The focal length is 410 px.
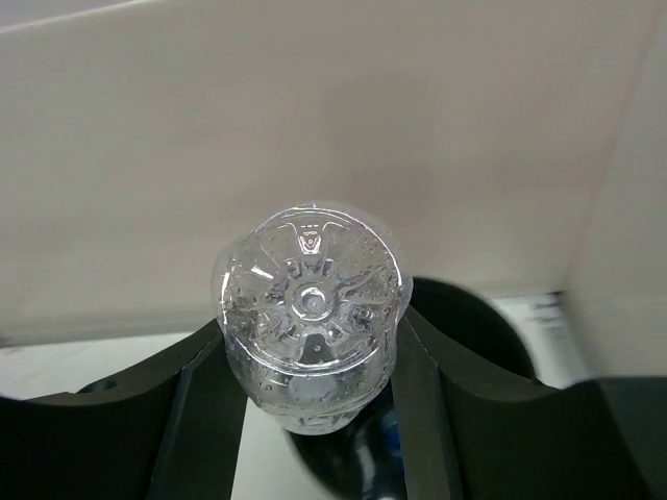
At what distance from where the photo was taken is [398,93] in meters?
0.492

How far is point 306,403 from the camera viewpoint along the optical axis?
0.365 feet

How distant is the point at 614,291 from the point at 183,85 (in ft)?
2.081

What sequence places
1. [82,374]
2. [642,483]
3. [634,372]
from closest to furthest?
[642,483], [634,372], [82,374]

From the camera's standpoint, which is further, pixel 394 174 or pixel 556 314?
pixel 556 314

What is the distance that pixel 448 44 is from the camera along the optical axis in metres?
0.453

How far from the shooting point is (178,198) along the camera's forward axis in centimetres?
60.9

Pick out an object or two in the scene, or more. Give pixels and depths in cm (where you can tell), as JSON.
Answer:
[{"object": "plain clear bottle", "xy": [309, 303]}, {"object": "black bin", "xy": [474, 324], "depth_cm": 43.9}]

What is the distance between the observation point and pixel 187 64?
47.3cm

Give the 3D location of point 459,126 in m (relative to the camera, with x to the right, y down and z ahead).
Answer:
(0.157, -0.161, 0.521)

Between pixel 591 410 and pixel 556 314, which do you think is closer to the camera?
pixel 591 410

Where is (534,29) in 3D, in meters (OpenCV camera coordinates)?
(0.215, -0.242, 0.441)

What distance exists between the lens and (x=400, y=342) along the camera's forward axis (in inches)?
4.21

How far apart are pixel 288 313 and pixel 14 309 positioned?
0.944 meters

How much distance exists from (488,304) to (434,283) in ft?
0.200

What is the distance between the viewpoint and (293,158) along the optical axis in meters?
0.559

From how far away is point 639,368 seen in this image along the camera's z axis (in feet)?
1.763

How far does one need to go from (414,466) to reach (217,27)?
48.2cm
